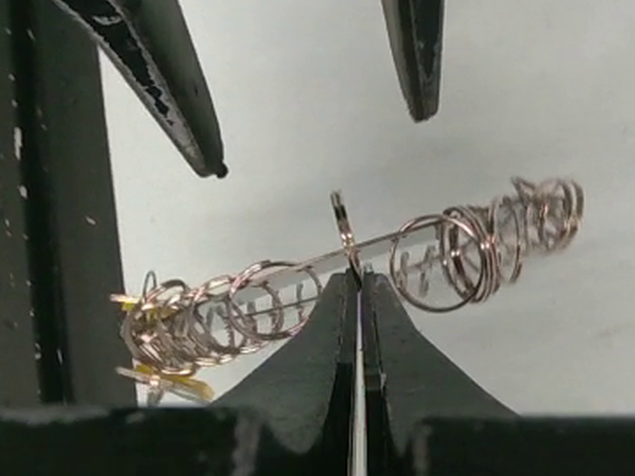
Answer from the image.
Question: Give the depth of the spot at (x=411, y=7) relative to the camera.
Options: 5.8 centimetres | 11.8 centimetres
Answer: 11.8 centimetres

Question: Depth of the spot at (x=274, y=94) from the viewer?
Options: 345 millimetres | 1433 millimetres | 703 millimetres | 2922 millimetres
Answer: 345 millimetres

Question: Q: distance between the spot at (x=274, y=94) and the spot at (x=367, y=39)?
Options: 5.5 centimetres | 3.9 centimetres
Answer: 5.5 centimetres

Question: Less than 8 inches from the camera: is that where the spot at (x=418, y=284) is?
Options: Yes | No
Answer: No

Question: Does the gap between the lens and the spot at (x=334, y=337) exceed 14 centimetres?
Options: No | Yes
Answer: No

